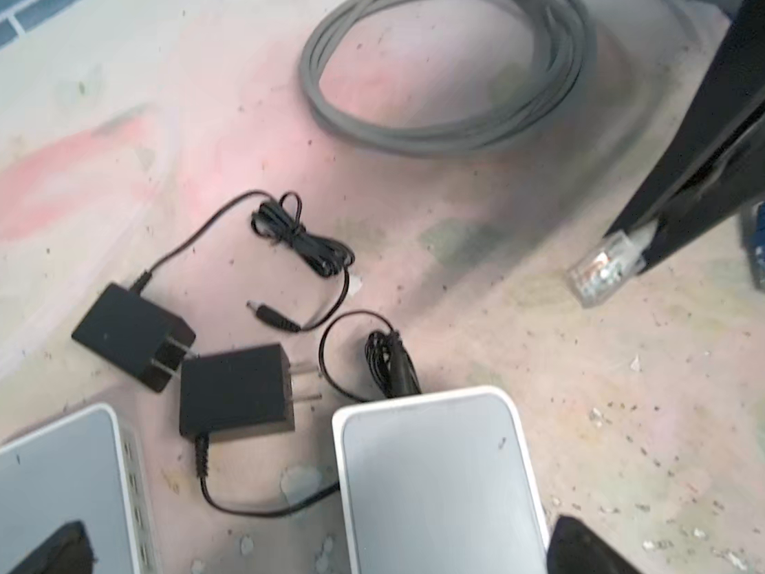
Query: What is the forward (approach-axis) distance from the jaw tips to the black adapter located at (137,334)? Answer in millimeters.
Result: It's 136 mm.
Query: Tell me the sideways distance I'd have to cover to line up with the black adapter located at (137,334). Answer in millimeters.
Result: My estimate is 87 mm to the left.
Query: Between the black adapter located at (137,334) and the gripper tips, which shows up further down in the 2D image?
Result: The gripper tips are further down in the 2D image.
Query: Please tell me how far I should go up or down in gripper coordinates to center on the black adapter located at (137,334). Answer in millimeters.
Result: Move the gripper 44 mm down.
